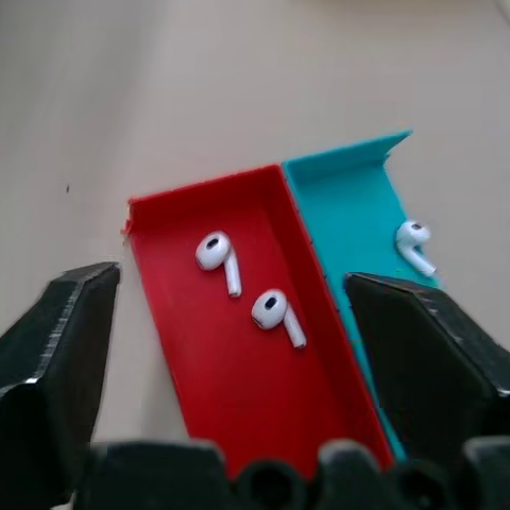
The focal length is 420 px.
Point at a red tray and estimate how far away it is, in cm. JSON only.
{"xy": [259, 397], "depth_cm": 18.0}
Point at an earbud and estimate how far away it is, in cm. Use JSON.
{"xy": [271, 310], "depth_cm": 18.7}
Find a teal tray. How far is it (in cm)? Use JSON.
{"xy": [352, 213], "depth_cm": 21.2}
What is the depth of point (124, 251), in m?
0.191
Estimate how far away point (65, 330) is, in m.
0.066
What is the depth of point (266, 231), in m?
0.206
